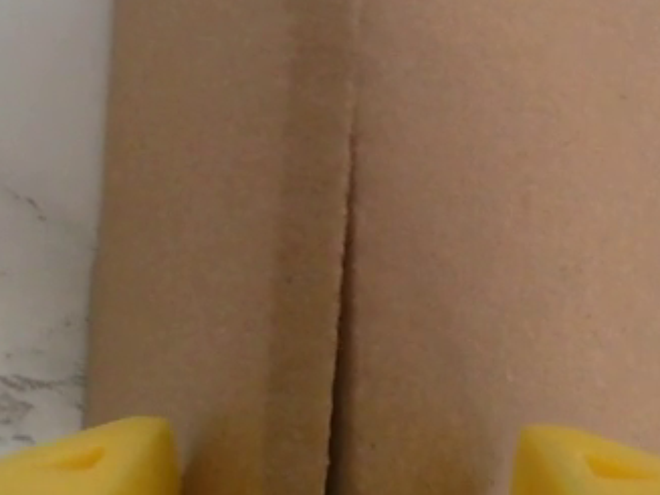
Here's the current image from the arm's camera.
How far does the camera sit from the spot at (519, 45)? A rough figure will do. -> 11 centimeters
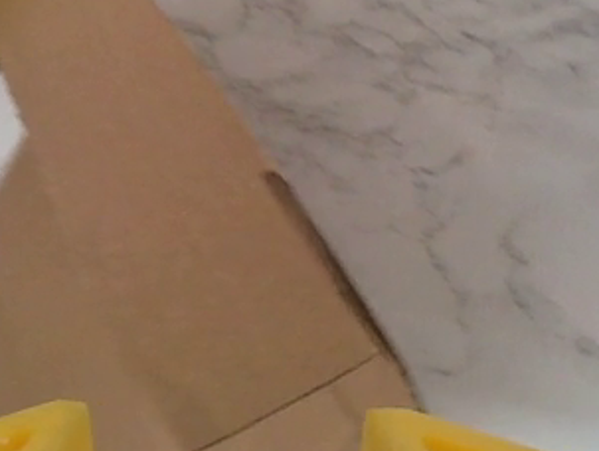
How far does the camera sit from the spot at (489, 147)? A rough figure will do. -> 37 centimeters
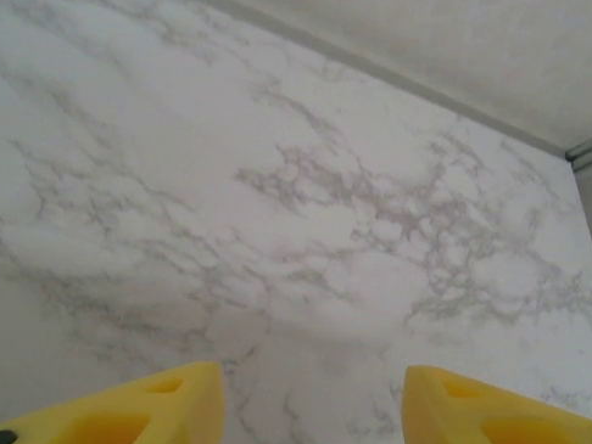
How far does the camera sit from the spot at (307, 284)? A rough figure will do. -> 38 centimeters
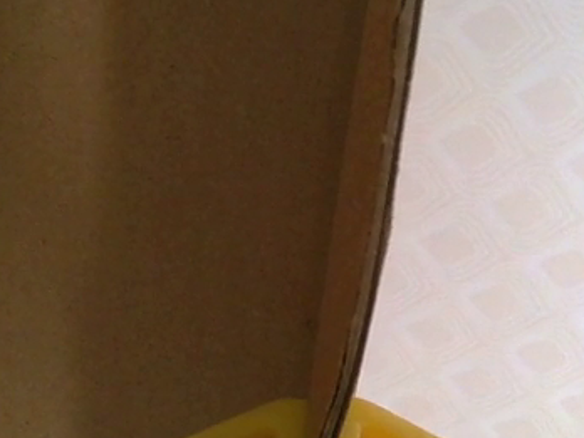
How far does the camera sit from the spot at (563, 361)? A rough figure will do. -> 41 centimeters
